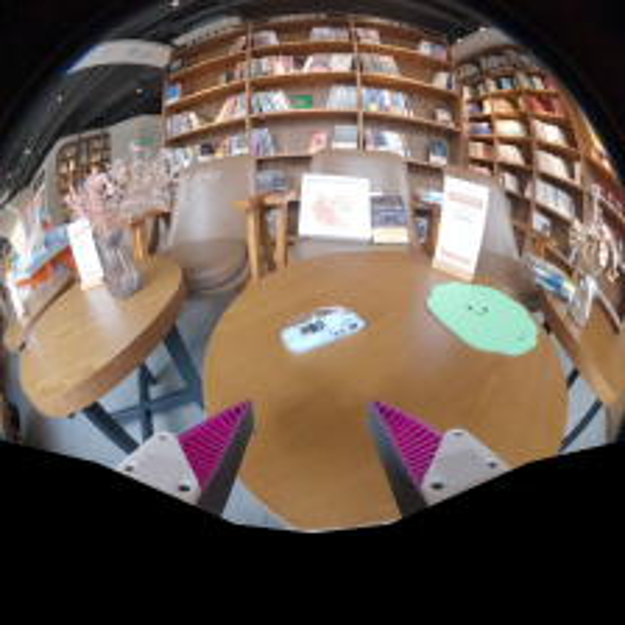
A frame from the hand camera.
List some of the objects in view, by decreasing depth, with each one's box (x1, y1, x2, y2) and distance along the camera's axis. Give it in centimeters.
1. dark book: [430, 140, 446, 165], 152.6 cm
2. brown leather chair: [159, 153, 265, 299], 105.2 cm
3. white framed picture: [299, 173, 371, 240], 95.8 cm
4. dark book: [371, 195, 410, 243], 93.6 cm
5. brown leather chair: [444, 165, 539, 310], 83.8 cm
6. white sign stand: [432, 176, 488, 282], 44.3 cm
7. glass vase: [95, 229, 142, 299], 40.1 cm
8. green placemat: [427, 282, 539, 354], 34.8 cm

